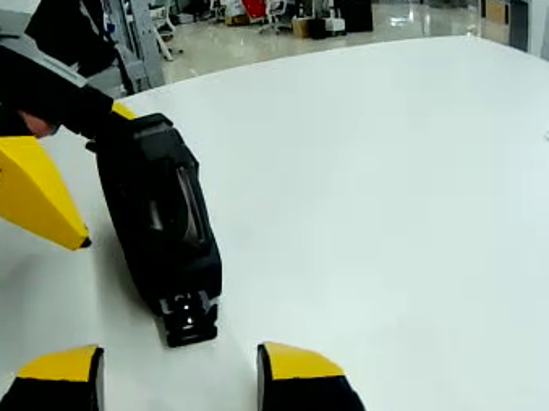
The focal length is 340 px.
Input: What's the range from the camera to the spot at pixel (120,72)?
[1] 88.6 centimetres
[2] 40.9 centimetres
Output: 1
Input: what depth is the spot at pixel (373,220) at
[1] 22.3 centimetres
[2] 12.0 centimetres
[3] 3.4 centimetres
[4] 6.4 centimetres
Output: 1
Input: is the spot at pixel (289,224) further away than 40 centimetres from cam
[1] Yes
[2] No
Output: 2
Input: the depth at the spot at pixel (395,63)?
[1] 52.9 centimetres
[2] 7.0 centimetres
[3] 13.7 centimetres
[4] 26.9 centimetres
Output: 1
Input: From the camera's viewpoint, is the spot at pixel (302,34) closer in than the spot at pixel (392,410)?
[1] No
[2] Yes
Output: 1
Input: need distance the spot at pixel (395,63) to the spot at pixel (279,33)
[1] 458.5 centimetres
[2] 311.4 centimetres
Output: 1
Input: How far is the spot at pixel (279,33) from where the picture was taken?
[1] 453.6 centimetres
[2] 182.1 centimetres
[3] 287.4 centimetres
Output: 1
Input: Can you estimate how far the spot at pixel (392,410) is from the spot at pixel (373,220)?
[1] 7.4 centimetres
[2] 4.3 centimetres
[3] 12.6 centimetres
Output: 3
